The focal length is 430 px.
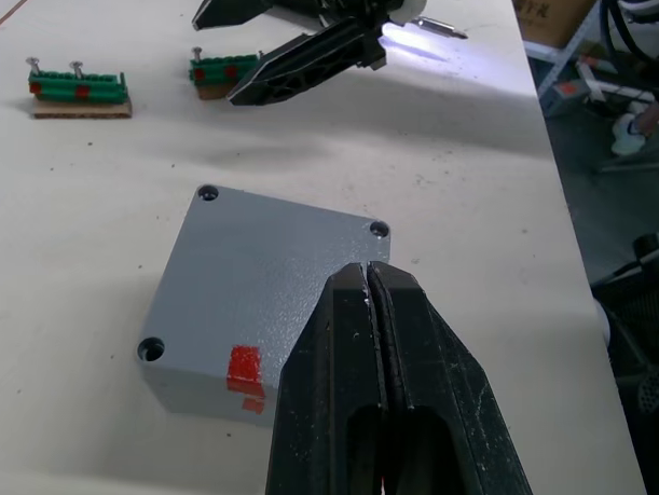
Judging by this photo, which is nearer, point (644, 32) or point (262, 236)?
point (262, 236)

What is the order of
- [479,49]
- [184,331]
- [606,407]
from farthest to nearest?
[479,49]
[606,407]
[184,331]

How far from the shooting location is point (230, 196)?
159 millimetres

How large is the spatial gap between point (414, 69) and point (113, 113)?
0.22 m

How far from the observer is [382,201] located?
0.25m

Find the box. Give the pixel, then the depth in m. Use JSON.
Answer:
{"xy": [206, 388], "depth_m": 0.132}

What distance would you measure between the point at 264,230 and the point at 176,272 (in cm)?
3.4

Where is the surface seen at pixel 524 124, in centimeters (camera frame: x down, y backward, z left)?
(-9.2, -31.6, -14.7)

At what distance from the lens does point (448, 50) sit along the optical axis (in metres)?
0.35

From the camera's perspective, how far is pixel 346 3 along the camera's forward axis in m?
0.22

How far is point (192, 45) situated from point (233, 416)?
0.24 metres

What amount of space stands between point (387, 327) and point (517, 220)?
0.22 meters

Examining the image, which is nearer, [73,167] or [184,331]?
[184,331]

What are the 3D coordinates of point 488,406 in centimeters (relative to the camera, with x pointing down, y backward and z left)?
(2.3, -6.1, -2.3)

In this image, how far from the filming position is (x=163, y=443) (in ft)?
0.51

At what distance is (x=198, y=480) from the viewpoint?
0.493 ft

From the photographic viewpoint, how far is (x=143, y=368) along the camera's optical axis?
0.12 meters

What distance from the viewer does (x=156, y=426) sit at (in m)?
0.16
